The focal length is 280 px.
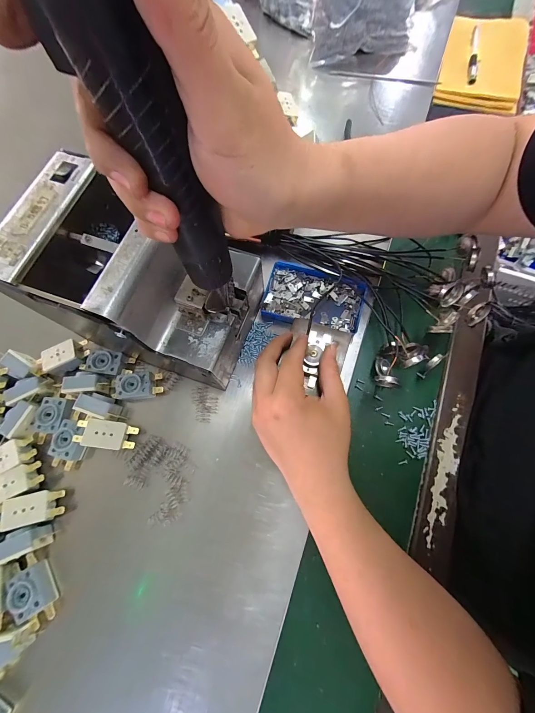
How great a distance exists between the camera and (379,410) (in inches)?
12.58

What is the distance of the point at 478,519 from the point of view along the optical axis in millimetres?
277

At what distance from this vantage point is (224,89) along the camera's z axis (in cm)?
10.2

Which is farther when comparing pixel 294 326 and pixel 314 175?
pixel 294 326

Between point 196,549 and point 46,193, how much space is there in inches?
13.07

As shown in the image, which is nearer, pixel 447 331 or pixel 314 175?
pixel 314 175

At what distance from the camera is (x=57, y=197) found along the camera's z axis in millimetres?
215

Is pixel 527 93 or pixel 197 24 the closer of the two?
pixel 197 24

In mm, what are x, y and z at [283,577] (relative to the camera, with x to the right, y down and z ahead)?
(14, 200, 252)

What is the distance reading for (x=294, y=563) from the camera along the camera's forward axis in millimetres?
254

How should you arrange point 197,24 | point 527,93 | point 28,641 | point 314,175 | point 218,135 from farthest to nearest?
1. point 527,93
2. point 28,641
3. point 314,175
4. point 218,135
5. point 197,24

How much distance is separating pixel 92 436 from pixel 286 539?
0.213 metres

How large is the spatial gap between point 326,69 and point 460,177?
1.440 ft

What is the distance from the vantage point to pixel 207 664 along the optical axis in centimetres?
24.0

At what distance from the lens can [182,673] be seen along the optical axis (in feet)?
0.785

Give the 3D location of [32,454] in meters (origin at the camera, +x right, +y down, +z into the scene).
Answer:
(-0.241, 0.101, 0.286)

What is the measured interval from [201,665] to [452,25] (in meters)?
1.000

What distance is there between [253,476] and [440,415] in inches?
8.66

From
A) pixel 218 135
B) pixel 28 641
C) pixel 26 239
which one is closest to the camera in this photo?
pixel 218 135

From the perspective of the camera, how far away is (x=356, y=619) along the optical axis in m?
0.224

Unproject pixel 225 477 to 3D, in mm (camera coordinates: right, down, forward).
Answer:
(-43, 123, 283)

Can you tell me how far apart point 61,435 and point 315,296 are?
314 millimetres

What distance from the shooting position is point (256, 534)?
26.6cm
